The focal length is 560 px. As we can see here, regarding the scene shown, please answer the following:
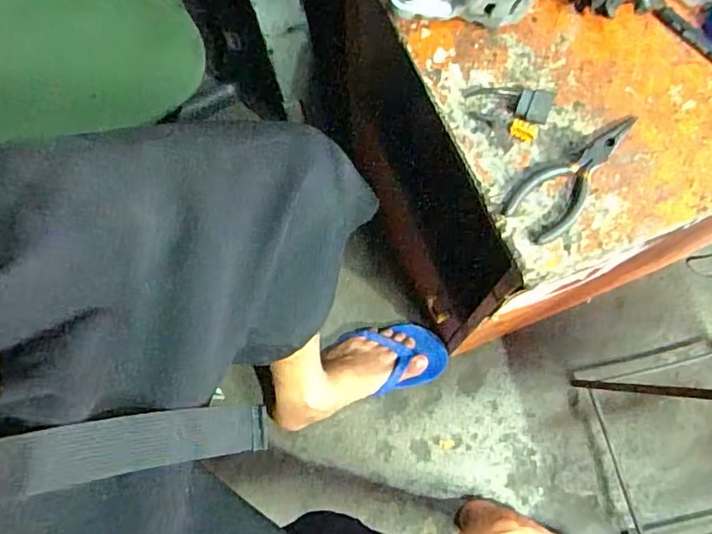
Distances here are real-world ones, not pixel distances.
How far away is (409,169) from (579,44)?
39.6 cm

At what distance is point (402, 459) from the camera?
895mm

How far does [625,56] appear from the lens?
522mm

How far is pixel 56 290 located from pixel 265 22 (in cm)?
48.1

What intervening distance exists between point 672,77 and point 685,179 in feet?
0.347

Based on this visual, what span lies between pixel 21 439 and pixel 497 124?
0.424 metres

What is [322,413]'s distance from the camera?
0.826 metres

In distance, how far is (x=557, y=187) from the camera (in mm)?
485

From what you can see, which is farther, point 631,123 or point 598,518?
point 598,518

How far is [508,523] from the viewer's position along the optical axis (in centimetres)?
76.2

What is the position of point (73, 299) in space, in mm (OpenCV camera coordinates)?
(-180, 21, 366)

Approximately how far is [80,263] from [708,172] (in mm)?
507

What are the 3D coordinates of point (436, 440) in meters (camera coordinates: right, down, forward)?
(0.130, 0.277, 0.902)

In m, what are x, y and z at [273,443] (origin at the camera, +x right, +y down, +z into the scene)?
(-0.128, 0.278, 0.892)

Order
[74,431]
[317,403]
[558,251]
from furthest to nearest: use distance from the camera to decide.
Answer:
[317,403], [558,251], [74,431]

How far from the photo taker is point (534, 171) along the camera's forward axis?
0.488 m

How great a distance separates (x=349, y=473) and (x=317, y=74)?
0.611 metres

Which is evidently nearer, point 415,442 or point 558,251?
point 558,251

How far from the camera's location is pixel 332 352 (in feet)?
2.930

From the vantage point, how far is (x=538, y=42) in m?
0.534

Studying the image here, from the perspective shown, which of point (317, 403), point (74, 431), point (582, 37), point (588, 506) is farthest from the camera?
point (588, 506)

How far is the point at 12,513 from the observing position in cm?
32.0

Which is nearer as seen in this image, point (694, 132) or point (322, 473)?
point (694, 132)
